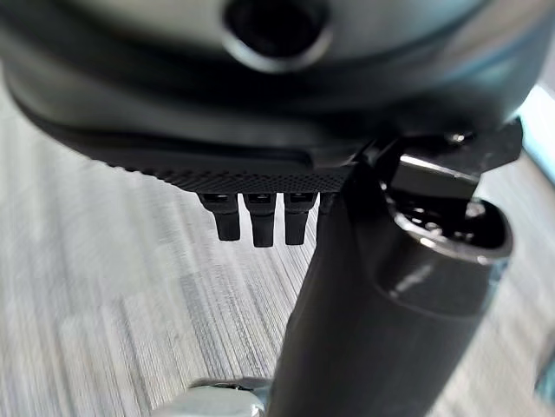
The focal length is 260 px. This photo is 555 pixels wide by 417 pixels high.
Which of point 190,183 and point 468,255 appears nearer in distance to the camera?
point 468,255

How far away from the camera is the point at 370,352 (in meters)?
0.064

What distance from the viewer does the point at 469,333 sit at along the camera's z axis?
0.204ft

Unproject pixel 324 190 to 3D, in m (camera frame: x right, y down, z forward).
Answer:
(0.011, -0.009, 0.083)

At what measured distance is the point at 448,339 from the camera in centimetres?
6.1

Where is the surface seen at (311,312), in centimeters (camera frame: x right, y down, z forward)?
(0.6, 2.7, 7.6)

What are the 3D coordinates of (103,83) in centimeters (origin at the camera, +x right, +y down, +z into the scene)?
(-3.5, -2.6, 5.0)

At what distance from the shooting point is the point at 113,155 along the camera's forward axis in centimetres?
6.4

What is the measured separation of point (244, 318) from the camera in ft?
1.920

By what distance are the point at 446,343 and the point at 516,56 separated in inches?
2.35

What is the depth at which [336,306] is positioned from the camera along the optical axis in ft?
0.222

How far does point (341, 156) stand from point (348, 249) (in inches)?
0.88

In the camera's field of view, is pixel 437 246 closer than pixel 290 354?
Yes

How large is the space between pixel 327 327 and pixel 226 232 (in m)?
0.100

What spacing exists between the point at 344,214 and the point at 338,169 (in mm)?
12

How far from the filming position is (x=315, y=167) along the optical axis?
6.4 cm

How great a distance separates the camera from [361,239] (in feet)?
0.200

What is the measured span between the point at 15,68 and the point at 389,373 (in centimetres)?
10.3

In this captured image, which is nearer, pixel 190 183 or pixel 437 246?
pixel 437 246

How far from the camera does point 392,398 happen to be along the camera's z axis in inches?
2.67
